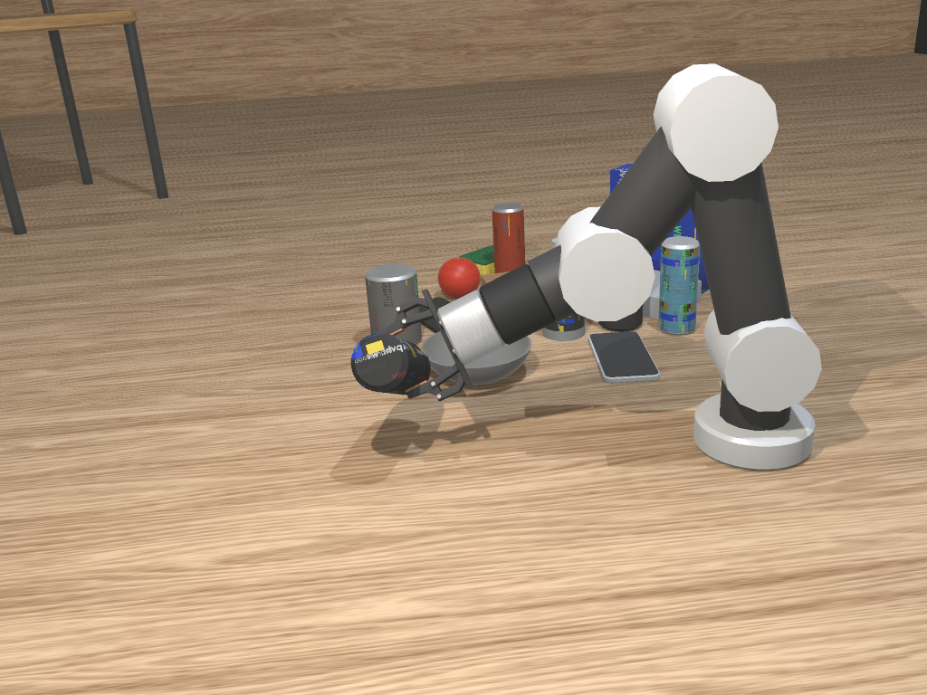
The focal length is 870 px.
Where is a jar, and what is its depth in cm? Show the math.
Pixel: (389, 364)
Endpoints: (387, 393), (394, 336)
Size in pixels = √((394 - 387)² + (393 - 336)²) = 57 px
Actual size ≈ 5.8 cm
Distance = focal length × actual size / size in pixels = 870 × 5.8 / 57 = 88.5 cm
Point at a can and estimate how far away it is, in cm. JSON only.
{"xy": [508, 236], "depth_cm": 145.0}
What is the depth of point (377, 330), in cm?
125.5
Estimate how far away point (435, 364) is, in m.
1.109
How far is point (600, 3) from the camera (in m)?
4.144
